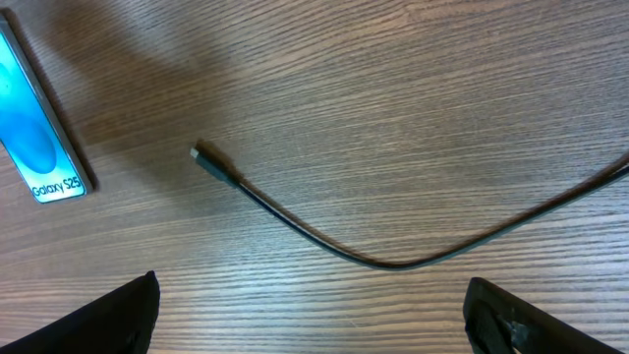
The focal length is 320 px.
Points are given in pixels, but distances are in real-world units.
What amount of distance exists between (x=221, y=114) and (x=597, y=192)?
0.222 meters

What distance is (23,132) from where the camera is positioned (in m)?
0.252

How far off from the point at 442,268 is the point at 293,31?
0.175 metres

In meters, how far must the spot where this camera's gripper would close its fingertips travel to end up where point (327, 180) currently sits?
0.118

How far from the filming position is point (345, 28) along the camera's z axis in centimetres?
17.3

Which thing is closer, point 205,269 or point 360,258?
point 360,258

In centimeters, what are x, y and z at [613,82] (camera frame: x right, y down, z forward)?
(14.4, -4.5, 15.1)

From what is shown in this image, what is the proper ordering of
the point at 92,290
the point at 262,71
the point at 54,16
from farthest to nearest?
the point at 92,290 → the point at 54,16 → the point at 262,71

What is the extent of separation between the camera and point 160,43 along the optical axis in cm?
20.4

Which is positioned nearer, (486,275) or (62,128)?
(486,275)

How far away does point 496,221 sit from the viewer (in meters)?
0.189

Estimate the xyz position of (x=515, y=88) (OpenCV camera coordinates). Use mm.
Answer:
(105, -45, 163)

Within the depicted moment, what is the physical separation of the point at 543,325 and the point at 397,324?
18.8 cm

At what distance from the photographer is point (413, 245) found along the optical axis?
8.21 inches

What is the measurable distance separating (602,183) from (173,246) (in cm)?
29.3

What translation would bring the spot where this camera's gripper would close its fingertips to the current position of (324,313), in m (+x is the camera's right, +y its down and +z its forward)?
(0.011, 0.073, 0.154)

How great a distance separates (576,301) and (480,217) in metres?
0.080

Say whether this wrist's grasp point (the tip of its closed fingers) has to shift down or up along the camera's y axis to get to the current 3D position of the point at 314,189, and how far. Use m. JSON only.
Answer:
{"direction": "up", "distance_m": 0.026}

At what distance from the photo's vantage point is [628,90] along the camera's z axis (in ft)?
0.495

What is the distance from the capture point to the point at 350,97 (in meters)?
0.185

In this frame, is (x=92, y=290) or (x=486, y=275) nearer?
(x=486, y=275)

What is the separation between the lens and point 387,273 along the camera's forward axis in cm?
22.2

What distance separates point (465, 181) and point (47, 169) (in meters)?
0.317

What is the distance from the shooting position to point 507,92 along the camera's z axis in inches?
6.45

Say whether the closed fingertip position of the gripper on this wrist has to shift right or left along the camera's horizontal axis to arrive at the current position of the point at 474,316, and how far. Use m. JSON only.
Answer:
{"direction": "right", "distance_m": 0.046}

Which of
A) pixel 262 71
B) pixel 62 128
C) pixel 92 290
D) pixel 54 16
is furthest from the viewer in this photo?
pixel 92 290

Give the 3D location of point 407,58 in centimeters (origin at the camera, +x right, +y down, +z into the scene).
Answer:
(5.1, -6.3, 17.0)
